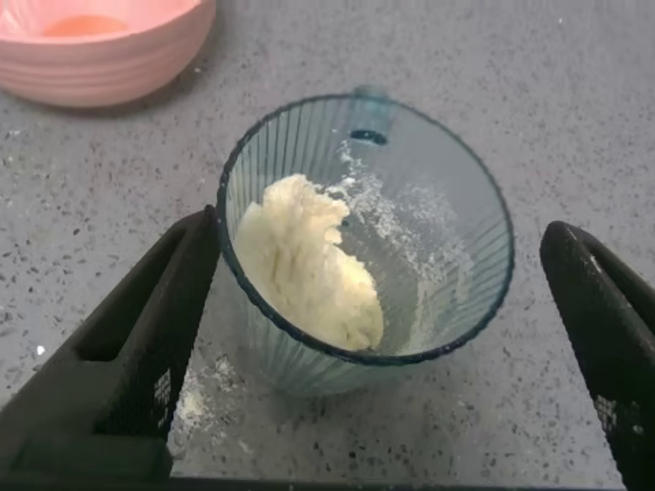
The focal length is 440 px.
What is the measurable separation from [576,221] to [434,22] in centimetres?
19.0

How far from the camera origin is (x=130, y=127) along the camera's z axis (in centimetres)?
24.6

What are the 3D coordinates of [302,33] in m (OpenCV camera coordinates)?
(-0.017, -0.147, 0.309)

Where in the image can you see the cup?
[367, 259]

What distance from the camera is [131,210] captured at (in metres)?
0.225

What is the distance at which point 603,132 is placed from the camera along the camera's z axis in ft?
1.081

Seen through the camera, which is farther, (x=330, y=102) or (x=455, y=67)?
(x=455, y=67)

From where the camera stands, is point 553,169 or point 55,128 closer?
point 55,128

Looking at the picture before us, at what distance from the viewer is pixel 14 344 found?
0.614 ft

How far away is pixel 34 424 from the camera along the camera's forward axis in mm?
64

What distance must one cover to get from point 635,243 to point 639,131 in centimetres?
11.2

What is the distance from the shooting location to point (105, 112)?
0.247 metres

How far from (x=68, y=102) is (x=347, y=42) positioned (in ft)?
0.611

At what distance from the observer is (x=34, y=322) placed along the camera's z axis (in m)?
0.193

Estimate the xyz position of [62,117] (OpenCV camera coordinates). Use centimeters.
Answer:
(-14.1, -6.8, 24.1)

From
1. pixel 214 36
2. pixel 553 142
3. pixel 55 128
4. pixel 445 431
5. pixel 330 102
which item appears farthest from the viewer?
pixel 553 142

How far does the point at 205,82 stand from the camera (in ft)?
0.892

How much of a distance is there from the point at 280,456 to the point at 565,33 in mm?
407
